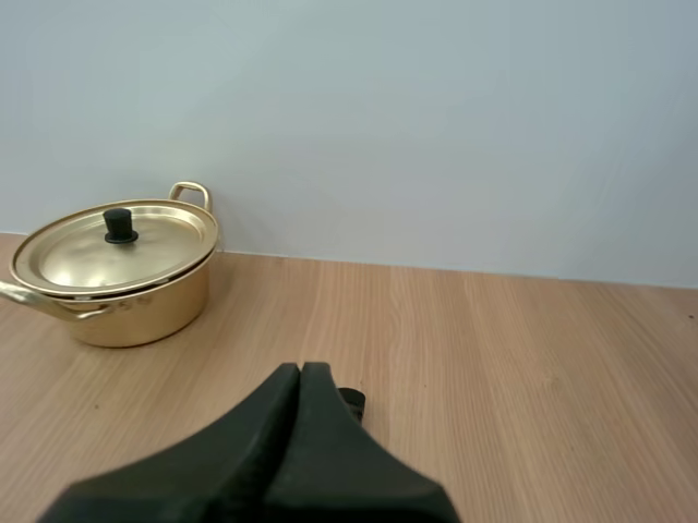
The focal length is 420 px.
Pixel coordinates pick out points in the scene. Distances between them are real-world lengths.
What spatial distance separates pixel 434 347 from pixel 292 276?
17.8 cm

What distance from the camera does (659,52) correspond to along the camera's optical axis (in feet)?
1.194

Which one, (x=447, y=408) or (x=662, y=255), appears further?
(x=662, y=255)

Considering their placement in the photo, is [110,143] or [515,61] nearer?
[515,61]

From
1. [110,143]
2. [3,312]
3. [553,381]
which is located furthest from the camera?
[110,143]

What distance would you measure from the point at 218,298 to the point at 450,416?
0.839ft

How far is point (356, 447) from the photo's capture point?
0.072 meters

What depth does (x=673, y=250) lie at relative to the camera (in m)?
0.466

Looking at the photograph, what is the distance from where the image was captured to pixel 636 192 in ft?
1.423

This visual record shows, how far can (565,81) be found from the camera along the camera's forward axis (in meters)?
0.382

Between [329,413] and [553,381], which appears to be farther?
[553,381]

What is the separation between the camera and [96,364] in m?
0.353

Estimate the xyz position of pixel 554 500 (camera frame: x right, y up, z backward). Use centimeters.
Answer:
(13.1, -15.2, -27.1)

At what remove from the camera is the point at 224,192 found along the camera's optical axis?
18.51 inches

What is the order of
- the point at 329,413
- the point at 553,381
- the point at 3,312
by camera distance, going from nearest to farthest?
the point at 329,413, the point at 553,381, the point at 3,312

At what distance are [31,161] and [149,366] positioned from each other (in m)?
0.300

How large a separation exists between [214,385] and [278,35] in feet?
1.018

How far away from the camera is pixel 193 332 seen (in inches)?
15.36

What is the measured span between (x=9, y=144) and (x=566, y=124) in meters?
0.584

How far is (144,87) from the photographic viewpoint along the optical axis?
41.3 cm

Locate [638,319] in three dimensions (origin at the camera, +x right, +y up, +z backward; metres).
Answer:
(0.298, -0.056, -0.435)

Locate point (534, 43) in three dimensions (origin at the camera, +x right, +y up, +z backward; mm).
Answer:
(161, 196, -367)

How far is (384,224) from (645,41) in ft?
0.938
